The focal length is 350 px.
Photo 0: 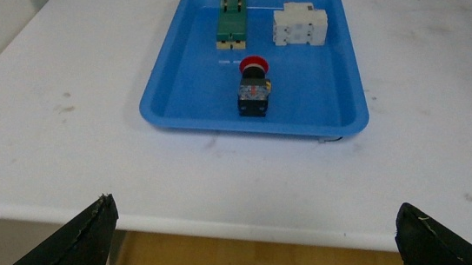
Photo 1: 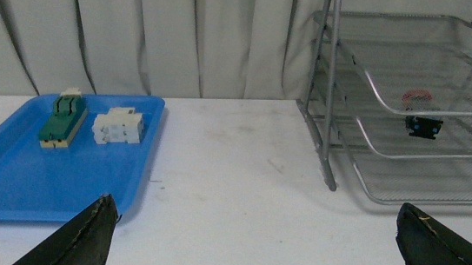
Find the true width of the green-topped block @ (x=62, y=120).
55 millimetres
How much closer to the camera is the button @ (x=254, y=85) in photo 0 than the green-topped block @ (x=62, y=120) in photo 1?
170 millimetres
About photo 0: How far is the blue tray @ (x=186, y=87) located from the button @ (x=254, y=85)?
101 millimetres
